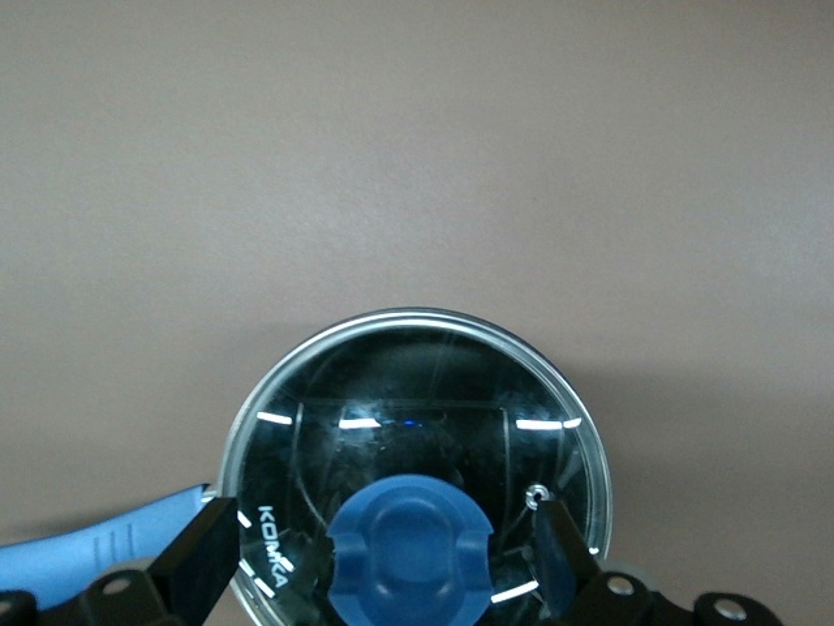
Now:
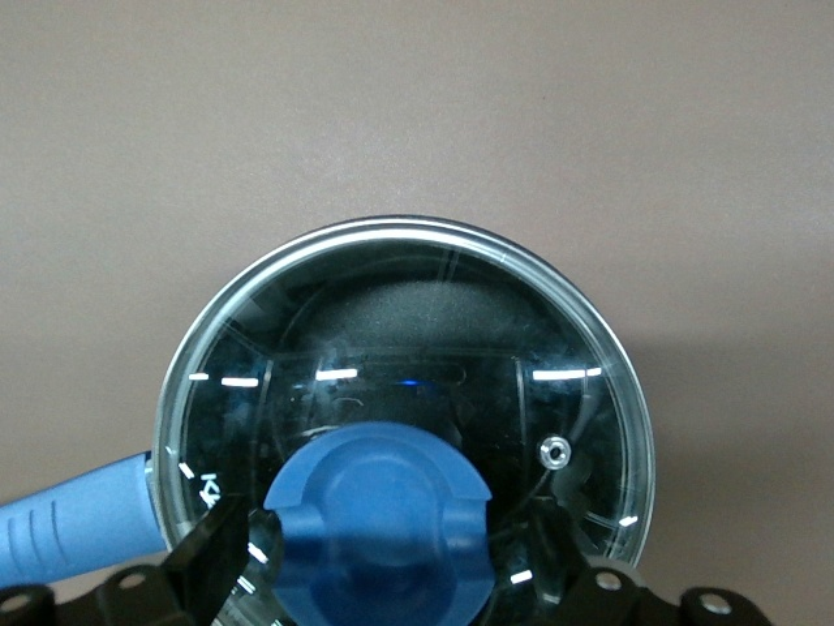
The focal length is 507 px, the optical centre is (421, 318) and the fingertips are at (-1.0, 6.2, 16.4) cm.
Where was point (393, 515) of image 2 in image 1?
[418, 544]
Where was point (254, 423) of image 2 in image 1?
[306, 467]
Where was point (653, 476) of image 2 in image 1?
[610, 513]
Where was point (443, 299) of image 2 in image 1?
[445, 363]
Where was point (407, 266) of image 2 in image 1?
[417, 338]
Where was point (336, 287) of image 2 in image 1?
[359, 351]
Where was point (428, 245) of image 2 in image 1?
[437, 329]
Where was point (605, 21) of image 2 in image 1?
[584, 139]
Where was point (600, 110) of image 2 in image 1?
[578, 209]
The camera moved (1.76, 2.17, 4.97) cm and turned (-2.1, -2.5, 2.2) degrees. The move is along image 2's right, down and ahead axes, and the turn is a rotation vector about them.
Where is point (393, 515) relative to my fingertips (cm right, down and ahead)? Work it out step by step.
In image 1: (418, 544)
Lens distortion: small
Corrected for the turn = (418, 544) rotated by (2.1, 2.5, -2.2) degrees = (448, 522)
Shift in x = 448 − 393 = 55 px
Pixels from centre = 448 − 421 = 27 px
Depth = (focal length × move right − pixels from centre × move ahead) / shift = (507 × 1.76 − 27 × 4.97) / 55 = (892.32 − 134.19) / 55 = 758.13 / 55 = 13.8 cm
Right of the camera = (x − centre x) × depth / focal length = (393 − 421) × 13.8 / 507 = -0.8 cm
Down from the camera = (y − centre y) × depth / focal length = (515 − 318) × 13.8 / 507 = 5.4 cm
Offset = (right, down, depth) − fingertips = (-0.8, 5.4, 13.8) − (-1.0, 6.2, 16.4) = (0.2, -0.8, -2.6) cm
Between the fingers? maybe
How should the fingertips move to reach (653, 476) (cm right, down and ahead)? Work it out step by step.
In image 1: (610, 513)
Lens distortion: small, but the shift is too small to rely on once the turn is undone
Depth by eye ≈ 16.8 cm
Right of the camera = (x − centre x) × depth / focal length = (653 − 421) × 16.8 / 507 = 7.7 cm
Down from the camera = (y − centre y) × depth / focal length = (476 − 318) × 16.8 / 507 = 5.2 cm
Offset = (right, down, depth) − fingertips = (7.7, 5.2, 16.8) − (-1.0, 6.2, 16.4) = (8.7, -1.0, 0.4) cm
Between the fingers? no
